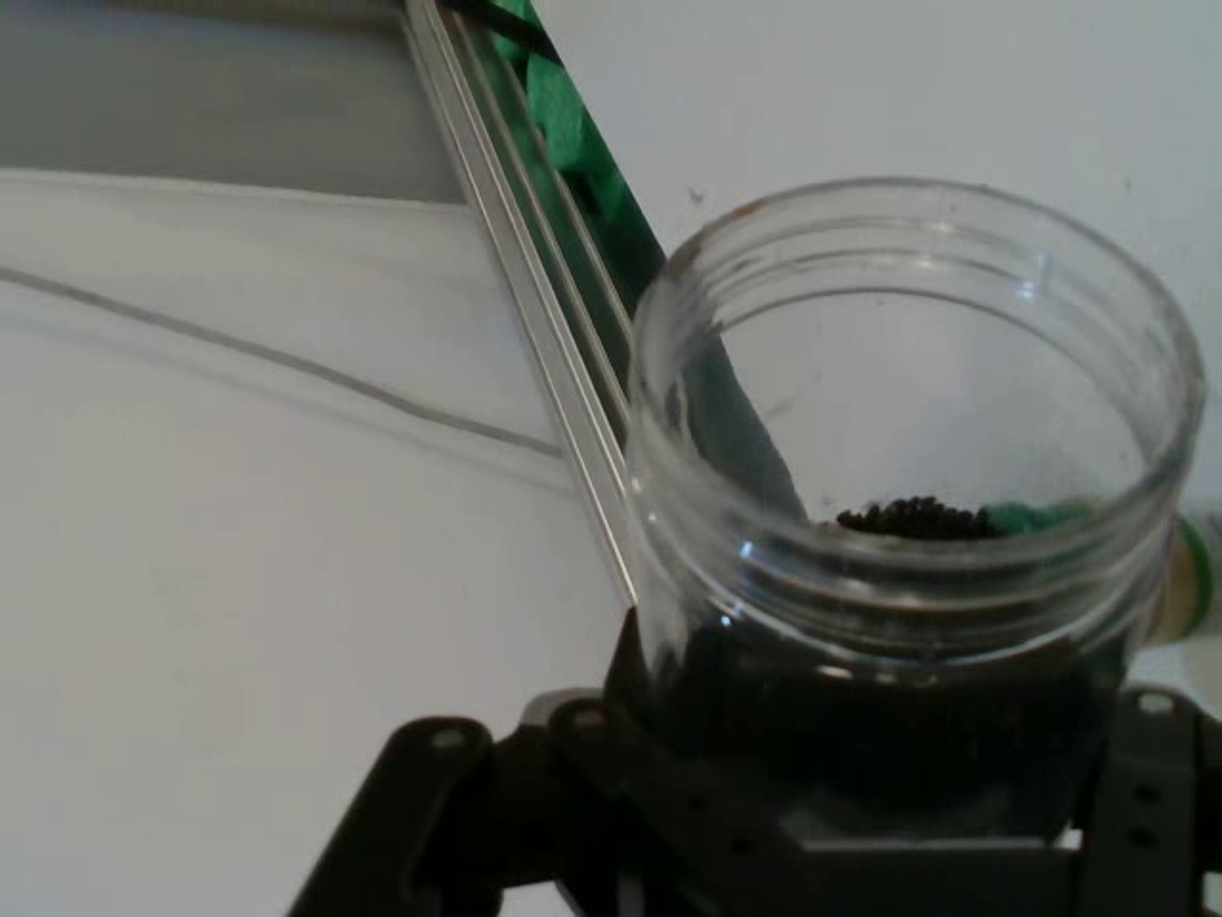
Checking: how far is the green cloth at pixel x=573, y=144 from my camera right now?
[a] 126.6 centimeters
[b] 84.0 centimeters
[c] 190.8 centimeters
[b] 84.0 centimeters
